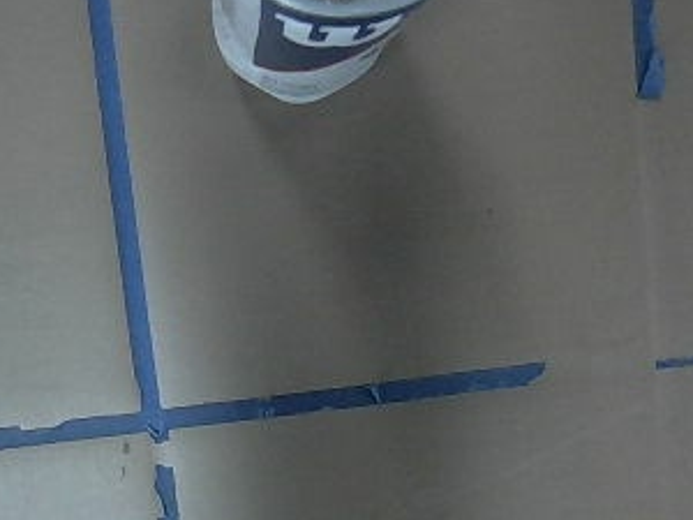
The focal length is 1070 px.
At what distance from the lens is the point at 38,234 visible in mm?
478

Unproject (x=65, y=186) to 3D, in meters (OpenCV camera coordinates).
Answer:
(-0.127, -0.034, 0.479)

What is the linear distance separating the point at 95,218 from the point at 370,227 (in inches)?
4.96

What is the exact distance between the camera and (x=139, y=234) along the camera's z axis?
485mm

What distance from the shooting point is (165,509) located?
0.490 metres

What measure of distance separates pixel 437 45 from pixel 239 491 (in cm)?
22.4

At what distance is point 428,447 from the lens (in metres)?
0.505

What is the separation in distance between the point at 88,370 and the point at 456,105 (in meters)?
0.207

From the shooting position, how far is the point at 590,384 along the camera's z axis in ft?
1.686

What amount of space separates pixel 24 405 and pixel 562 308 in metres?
0.254

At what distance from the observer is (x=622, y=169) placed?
20.16 inches

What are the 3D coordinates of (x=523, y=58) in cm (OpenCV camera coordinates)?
(7.9, -9.0, 50.4)

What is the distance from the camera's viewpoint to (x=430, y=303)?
0.503 metres

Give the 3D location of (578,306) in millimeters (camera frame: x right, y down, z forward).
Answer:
(107, 22, 512)

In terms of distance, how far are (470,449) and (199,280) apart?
0.150m

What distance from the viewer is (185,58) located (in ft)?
1.591

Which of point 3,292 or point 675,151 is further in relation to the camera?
point 675,151

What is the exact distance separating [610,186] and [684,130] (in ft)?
0.136

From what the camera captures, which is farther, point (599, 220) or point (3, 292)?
point (599, 220)

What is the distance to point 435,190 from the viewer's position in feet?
1.645
